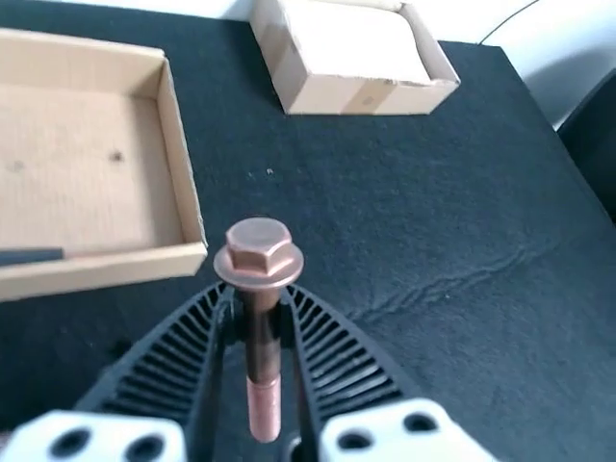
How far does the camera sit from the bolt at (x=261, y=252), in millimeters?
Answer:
about 100 millimeters
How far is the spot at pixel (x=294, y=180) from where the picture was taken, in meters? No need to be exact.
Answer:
about 0.35 meters
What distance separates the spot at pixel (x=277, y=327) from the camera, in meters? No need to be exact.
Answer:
about 0.12 meters
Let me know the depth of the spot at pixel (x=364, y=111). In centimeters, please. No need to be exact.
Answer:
about 41 centimeters
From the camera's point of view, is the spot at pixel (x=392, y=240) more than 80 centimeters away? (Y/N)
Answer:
N
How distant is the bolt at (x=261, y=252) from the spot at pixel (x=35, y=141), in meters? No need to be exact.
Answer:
about 0.23 meters
